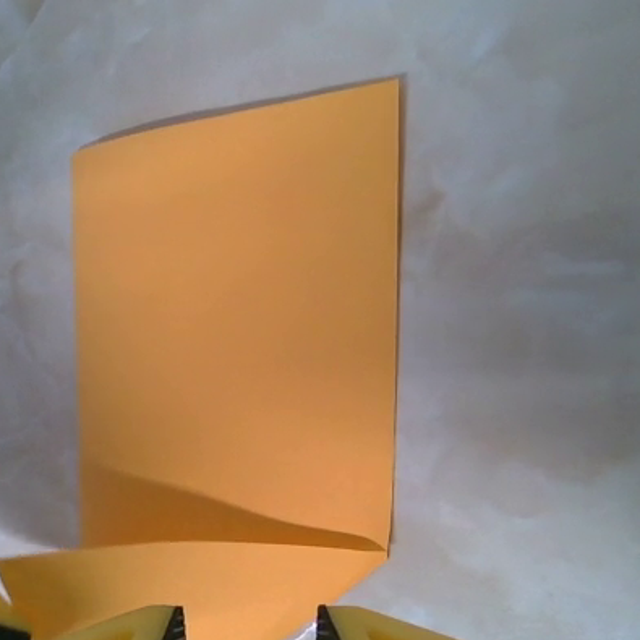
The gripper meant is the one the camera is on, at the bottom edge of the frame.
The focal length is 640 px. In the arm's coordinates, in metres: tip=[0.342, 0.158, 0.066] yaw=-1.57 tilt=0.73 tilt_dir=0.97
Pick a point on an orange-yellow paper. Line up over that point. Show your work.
Orange-yellow paper: at (238, 234)
Where the gripper would land: (404, 543)
Error right in the image ≈ -0.042 m
Error up in the image ≈ 0.071 m
Image right, in the arm's axes = (cos(yaw), sin(yaw)) = (cos(-1.57), sin(-1.57)) = (0.001, -1.000)
Image up, in the arm's axes = (-sin(yaw), cos(yaw)) = (1.000, 0.001)
Move = error right × image right + error up × image up = -0.042 × (0.001, -1.000) + 0.071 × (1.000, 0.001) = (0.071, 0.042) m
Goal = tip + move = (0.342, 0.158) + (0.071, 0.042) = (0.413, 0.200) m
Length of the move = √(0.071² + 0.042²) = 0.082 m
Already lined up (within 0.02 m)? 0.082 ≥ 0.02, so no
